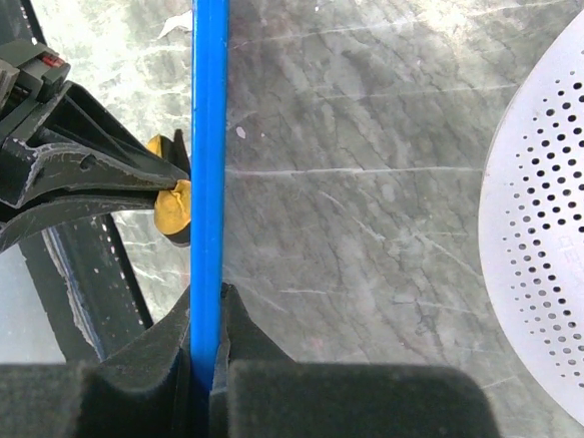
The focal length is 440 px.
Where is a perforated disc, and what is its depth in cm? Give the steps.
Position in the image: (580, 232)
Opposite edges: (562, 32), (562, 408)
Size in pixels = 408 − 32 = 376 px
Physical size ≈ 13.4 cm
Distance from the camera = focal length × physical size ÷ size in pixels = 440 × 13.4 ÷ 376 = 15.7 cm
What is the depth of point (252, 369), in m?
0.03
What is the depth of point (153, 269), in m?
0.34
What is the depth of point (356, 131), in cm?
24.3
